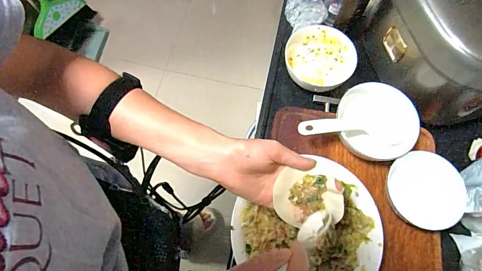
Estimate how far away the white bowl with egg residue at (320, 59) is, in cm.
62.2
